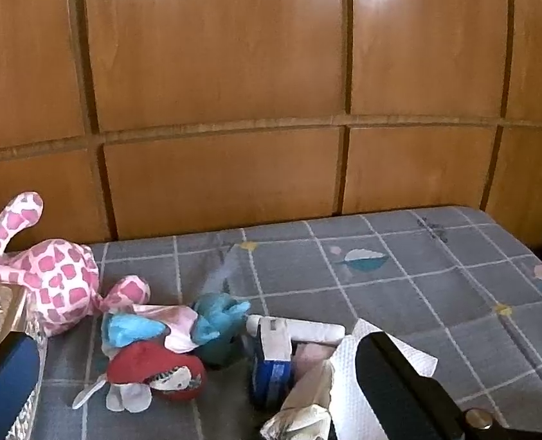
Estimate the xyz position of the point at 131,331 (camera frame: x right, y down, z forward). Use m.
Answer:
(-0.113, 0.094, 0.305)

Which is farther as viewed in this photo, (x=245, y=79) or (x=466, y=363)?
(x=245, y=79)

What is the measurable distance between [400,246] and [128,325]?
0.42m

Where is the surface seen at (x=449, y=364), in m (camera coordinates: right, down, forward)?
(0.201, 0.154, 0.380)

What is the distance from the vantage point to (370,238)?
0.59 metres

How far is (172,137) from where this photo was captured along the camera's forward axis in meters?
0.54

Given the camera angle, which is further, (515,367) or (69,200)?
(69,200)

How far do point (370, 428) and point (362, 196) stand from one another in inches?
17.42

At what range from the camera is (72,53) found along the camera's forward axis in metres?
0.44

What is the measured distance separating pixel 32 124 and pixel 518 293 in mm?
730

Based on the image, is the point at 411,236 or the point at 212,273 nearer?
the point at 212,273

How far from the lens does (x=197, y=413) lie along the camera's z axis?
32.1cm

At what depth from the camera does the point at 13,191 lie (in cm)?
50.1

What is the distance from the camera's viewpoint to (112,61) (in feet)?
1.53

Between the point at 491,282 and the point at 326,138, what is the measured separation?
333mm

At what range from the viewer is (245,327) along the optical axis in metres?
0.38

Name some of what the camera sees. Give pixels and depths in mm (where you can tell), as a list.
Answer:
- blue-and-white packet [270, 360]: 306 mm
- crumpled white paper towel [367, 412]
- rolled cream cloth [303, 412]: 262 mm

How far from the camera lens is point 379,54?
1.850ft
